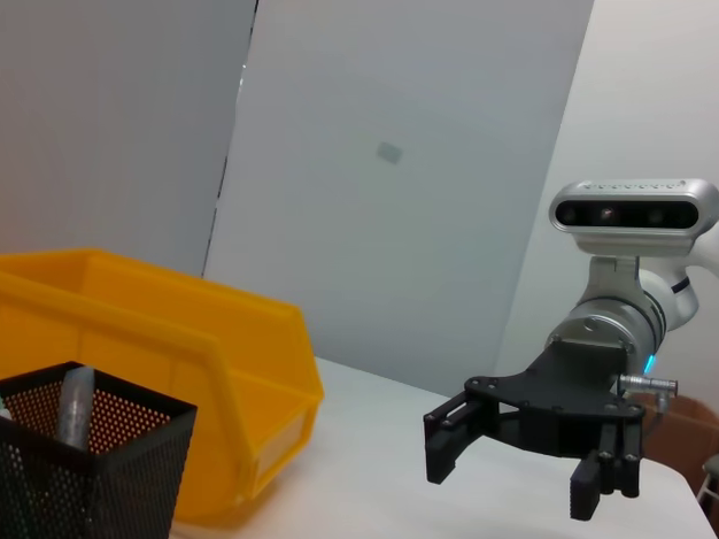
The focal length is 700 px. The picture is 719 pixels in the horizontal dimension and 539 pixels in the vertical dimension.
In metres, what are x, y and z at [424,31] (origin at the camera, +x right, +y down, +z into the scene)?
(0.080, -0.294, 0.873)

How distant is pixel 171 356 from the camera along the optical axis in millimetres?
405

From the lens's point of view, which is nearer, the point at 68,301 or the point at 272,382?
the point at 68,301

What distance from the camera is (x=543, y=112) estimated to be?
883 millimetres

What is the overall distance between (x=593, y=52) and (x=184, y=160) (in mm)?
2152

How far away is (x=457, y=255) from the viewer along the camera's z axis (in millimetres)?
912

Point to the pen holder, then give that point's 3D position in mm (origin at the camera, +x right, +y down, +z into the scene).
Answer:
[95, 491], at (-96, 81, 256)

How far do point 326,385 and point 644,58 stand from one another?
7.386ft

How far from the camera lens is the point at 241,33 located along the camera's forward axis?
85.7 cm

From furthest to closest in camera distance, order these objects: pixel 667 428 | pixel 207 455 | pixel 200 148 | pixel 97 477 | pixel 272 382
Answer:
pixel 667 428 → pixel 200 148 → pixel 272 382 → pixel 207 455 → pixel 97 477

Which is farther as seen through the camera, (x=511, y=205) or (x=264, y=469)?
(x=511, y=205)

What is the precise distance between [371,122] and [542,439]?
592mm

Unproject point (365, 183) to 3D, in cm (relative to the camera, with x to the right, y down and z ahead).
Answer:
(0.8, -11.1, 90.3)

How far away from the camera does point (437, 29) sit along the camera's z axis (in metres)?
0.872

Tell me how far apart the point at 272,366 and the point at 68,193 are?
25.1 centimetres

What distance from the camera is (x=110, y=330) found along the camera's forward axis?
41.3cm

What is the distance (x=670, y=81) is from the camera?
2543 mm

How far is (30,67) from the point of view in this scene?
535 millimetres

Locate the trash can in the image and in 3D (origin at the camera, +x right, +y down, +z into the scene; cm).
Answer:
[176,363], at (-10.6, 5.5, 40.5)
